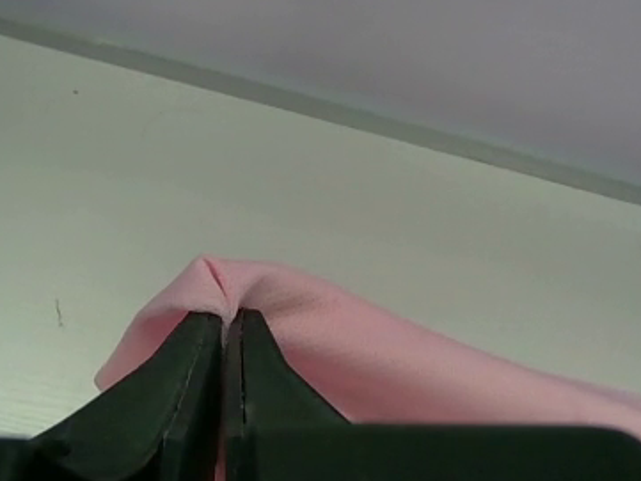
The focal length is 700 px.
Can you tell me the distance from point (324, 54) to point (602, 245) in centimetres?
23.8

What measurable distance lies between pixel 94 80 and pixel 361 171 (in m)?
0.19

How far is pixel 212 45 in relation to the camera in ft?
1.60

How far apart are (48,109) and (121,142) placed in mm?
52

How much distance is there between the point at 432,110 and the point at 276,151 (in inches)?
5.30

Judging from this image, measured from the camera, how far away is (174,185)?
0.42 m

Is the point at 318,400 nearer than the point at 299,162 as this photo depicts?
Yes

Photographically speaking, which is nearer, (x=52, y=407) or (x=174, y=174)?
(x=52, y=407)

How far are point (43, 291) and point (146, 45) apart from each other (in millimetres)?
215

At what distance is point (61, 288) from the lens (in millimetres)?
364

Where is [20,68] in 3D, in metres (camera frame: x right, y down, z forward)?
(-0.197, -0.113, 0.437)

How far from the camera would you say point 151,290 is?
38.0cm

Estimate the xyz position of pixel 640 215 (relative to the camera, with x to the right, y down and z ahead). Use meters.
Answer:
(0.236, -0.018, 0.537)

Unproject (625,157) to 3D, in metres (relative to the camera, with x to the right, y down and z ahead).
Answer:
(0.232, -0.064, 0.554)

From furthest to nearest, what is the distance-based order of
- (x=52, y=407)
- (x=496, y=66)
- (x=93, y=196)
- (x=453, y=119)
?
(x=453, y=119), (x=496, y=66), (x=93, y=196), (x=52, y=407)

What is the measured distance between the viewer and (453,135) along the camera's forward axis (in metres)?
0.53

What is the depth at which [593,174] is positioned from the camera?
1.843 feet

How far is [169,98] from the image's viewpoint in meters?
0.46

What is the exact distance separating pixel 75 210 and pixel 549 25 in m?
0.32

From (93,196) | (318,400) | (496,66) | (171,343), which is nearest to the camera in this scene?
(318,400)

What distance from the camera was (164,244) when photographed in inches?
15.69

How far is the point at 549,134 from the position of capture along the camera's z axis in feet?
1.77

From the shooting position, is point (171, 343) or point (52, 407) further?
point (52, 407)
